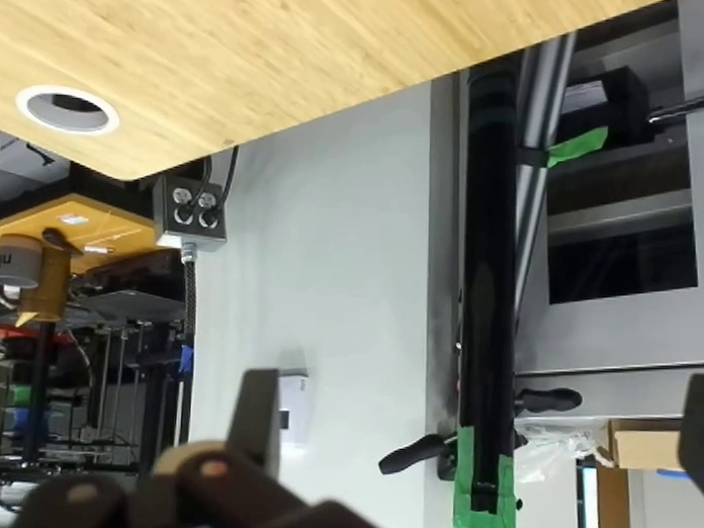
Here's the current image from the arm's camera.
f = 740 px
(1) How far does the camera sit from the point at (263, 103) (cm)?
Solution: 69.5 centimeters, roughly.
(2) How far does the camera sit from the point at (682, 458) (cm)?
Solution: 16.0 centimeters, roughly.
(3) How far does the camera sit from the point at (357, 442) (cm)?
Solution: 104.4 centimeters, roughly.
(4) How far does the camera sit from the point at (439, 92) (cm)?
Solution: 108.7 centimeters, roughly.
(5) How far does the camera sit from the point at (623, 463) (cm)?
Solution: 96.4 centimeters, roughly.
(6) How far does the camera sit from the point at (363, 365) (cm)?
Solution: 106.5 centimeters, roughly.
